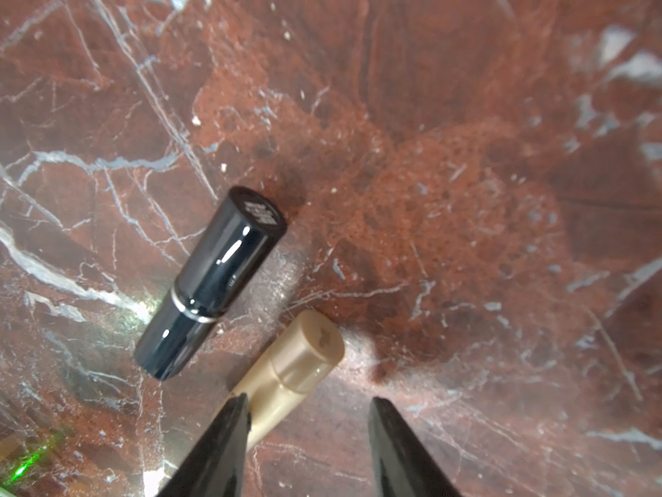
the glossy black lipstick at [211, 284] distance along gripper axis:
0.7 cm
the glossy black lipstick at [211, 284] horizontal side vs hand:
Left
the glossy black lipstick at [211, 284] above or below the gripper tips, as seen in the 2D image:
Above
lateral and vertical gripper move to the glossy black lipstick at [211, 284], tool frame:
2.9 cm to the left and 4.2 cm up
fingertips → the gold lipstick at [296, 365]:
1.5 cm
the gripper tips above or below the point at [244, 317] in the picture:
Below
